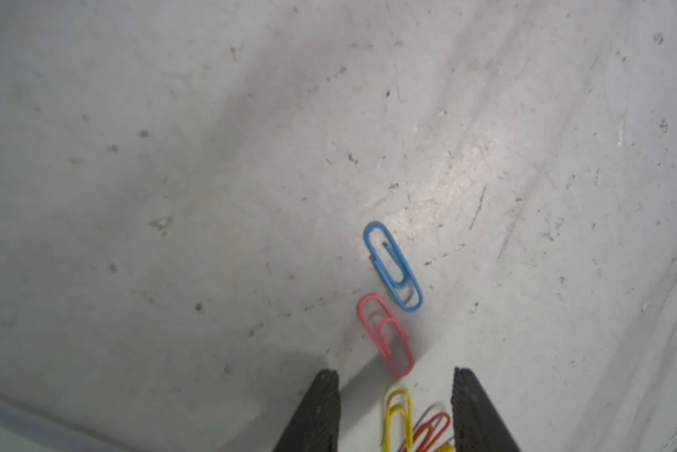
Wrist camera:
Project the fingertip-to-blue paperclip vector onto the approach axis: how long is it?
about 0.6 inches
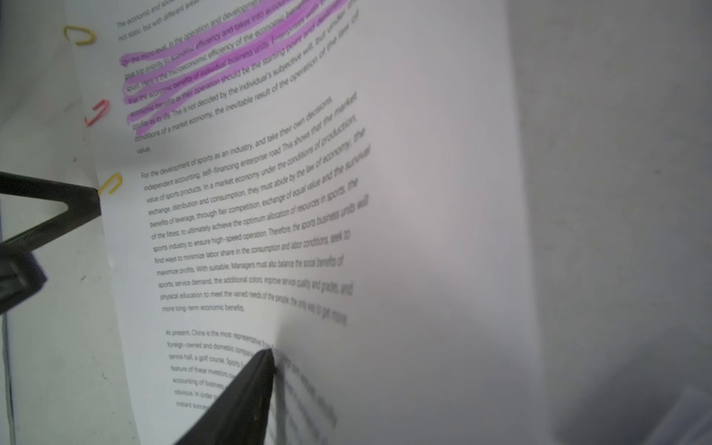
Project the fingertip-to-yellow paperclip located at <70, 26> vector onto the approach axis: how long is it?
about 4.8 inches
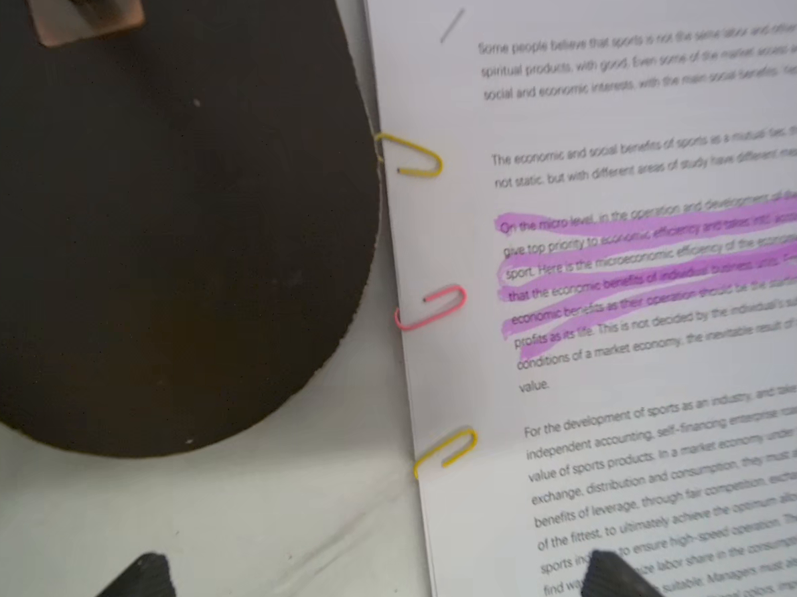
Project the fingertip-to-yellow paperclip located at <467, 431> vector onto the approach axis: how long is it?
about 1.6 inches
